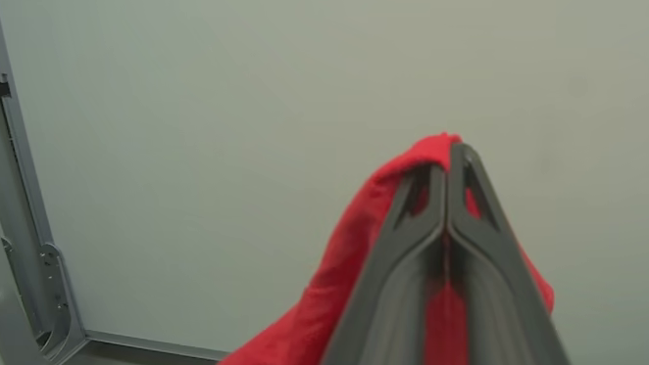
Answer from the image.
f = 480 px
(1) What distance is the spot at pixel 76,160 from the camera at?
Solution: 0.756 m
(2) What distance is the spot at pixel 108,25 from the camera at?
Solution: 0.642 m
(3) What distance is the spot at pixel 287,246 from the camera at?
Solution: 0.700 m
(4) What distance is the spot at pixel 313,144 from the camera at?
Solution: 0.621 m
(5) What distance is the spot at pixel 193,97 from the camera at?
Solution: 0.648 m
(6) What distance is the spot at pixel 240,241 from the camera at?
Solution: 0.722 m
